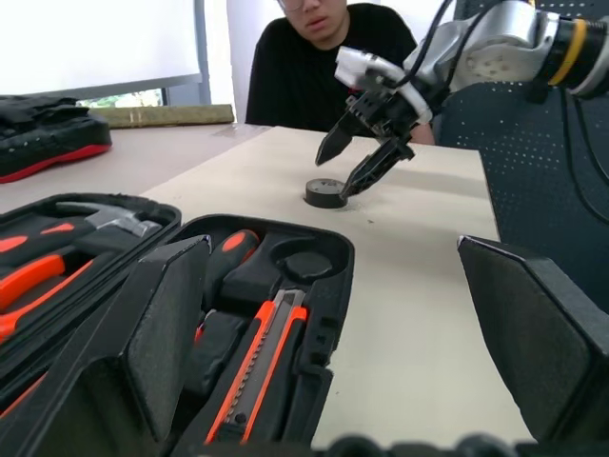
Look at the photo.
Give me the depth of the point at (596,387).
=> 5.9 cm
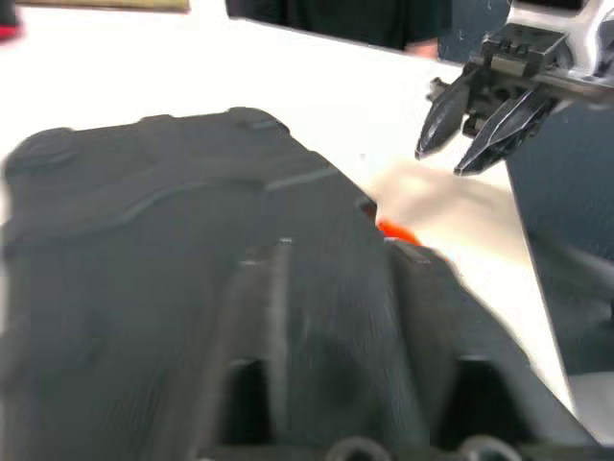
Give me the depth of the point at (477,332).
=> 6.4 cm
